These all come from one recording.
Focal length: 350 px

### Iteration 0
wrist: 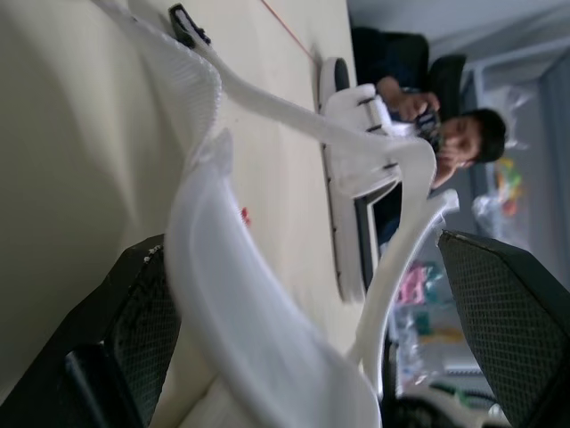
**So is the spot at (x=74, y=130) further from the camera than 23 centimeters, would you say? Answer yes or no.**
No


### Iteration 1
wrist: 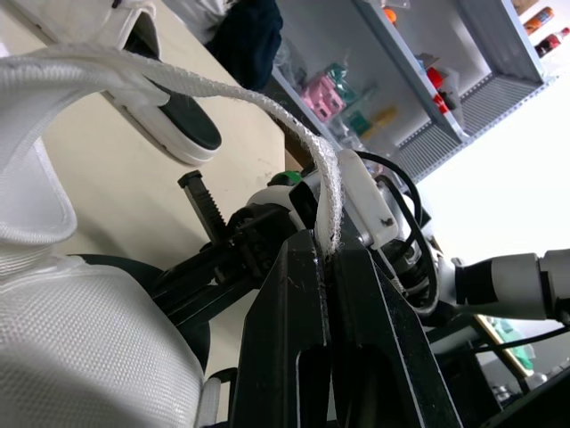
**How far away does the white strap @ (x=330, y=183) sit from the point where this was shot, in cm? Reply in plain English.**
Along the camera's viewing axis, the white strap @ (x=330, y=183) is 8.5 centimeters out.

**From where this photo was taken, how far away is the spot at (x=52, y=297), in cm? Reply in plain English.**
The distance between the camera and the spot at (x=52, y=297) comes out to 10.5 centimeters.

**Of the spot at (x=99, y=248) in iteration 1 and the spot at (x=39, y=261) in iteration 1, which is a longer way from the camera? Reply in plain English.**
Between the spot at (x=39, y=261) in iteration 1 and the spot at (x=99, y=248) in iteration 1, the one that lies farther from the camera is the spot at (x=99, y=248) in iteration 1.

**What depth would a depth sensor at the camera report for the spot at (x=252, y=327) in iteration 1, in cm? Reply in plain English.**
The spot at (x=252, y=327) in iteration 1 lies at roughly 6.1 centimeters from the camera.


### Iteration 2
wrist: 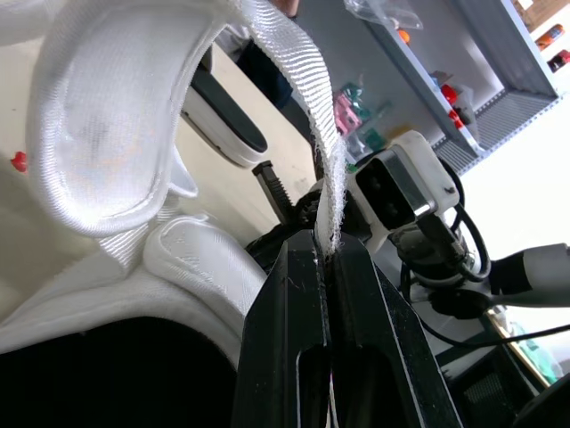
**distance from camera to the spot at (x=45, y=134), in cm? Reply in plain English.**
The camera is separated from the spot at (x=45, y=134) by 8.1 centimeters.

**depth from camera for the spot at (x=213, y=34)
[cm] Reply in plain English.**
The estimated depth of the spot at (x=213, y=34) from the camera is 10.6 centimeters.

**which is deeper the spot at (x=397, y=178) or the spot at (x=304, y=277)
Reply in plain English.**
Looking at the spot at (x=397, y=178) and the spot at (x=304, y=277), the one further back is the spot at (x=397, y=178).

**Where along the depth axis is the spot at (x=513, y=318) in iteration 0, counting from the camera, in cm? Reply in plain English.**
The z-distance from the camera to the spot at (x=513, y=318) in iteration 0 is 6.8 centimeters.

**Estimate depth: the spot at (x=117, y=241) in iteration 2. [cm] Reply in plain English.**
The camera depth at the spot at (x=117, y=241) in iteration 2 is 10.3 centimeters.

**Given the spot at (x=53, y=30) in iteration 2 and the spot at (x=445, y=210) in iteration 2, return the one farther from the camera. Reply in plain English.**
Measured from the camera, the farther of the spot at (x=53, y=30) in iteration 2 and the spot at (x=445, y=210) in iteration 2 is the spot at (x=445, y=210) in iteration 2.

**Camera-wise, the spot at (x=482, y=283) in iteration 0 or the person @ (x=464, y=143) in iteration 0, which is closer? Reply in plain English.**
Between the spot at (x=482, y=283) in iteration 0 and the person @ (x=464, y=143) in iteration 0, the one closer to the camera is the spot at (x=482, y=283) in iteration 0.

